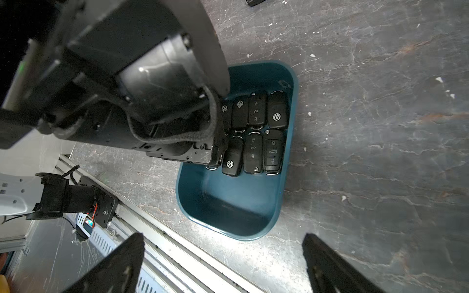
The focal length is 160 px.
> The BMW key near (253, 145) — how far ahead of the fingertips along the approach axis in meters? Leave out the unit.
0.187
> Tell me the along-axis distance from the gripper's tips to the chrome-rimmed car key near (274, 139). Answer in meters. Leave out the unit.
0.176
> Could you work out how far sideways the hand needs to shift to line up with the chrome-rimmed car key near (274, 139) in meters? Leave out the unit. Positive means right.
0.075
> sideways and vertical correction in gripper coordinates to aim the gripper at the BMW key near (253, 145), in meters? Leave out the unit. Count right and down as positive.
(0.044, 0.035)
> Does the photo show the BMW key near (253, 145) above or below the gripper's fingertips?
above
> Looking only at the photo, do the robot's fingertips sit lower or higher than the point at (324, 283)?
higher
